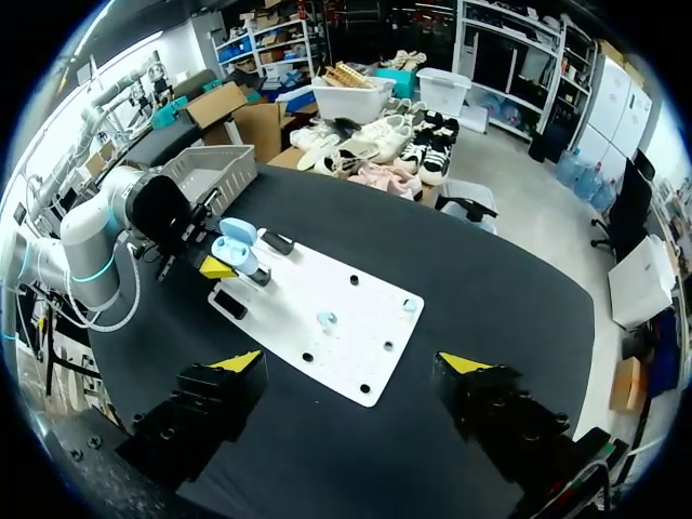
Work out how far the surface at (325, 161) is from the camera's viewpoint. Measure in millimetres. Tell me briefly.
The surface at (325, 161) is at a depth of 764 mm.
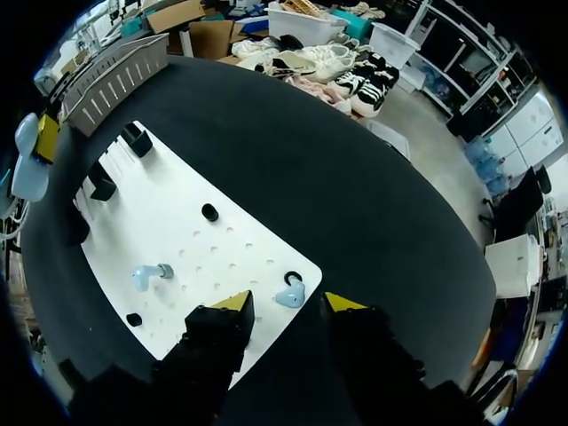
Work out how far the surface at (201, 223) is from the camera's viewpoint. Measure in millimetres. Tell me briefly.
The surface at (201, 223) is at a depth of 140 mm.
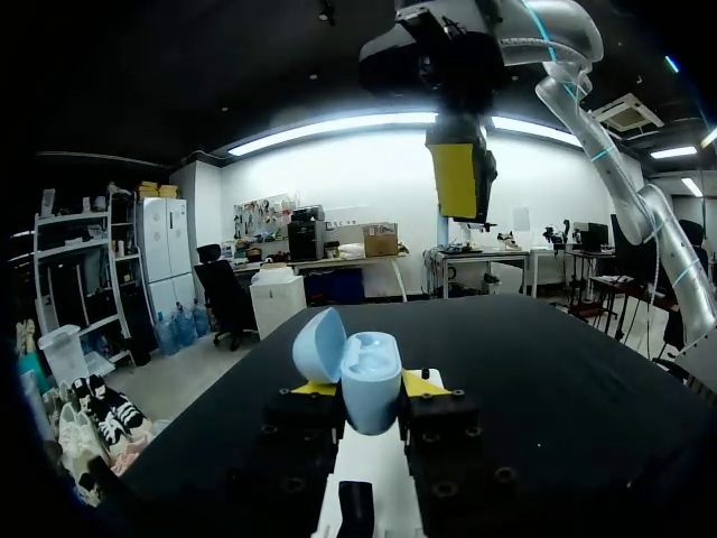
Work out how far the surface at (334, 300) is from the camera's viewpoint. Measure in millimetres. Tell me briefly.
The surface at (334, 300) is at a depth of 2809 mm.
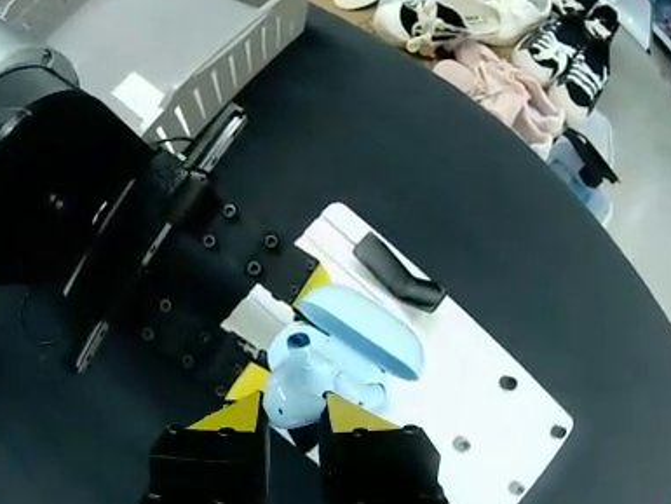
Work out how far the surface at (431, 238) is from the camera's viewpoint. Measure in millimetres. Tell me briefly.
The surface at (431, 238) is at a depth of 291 mm.
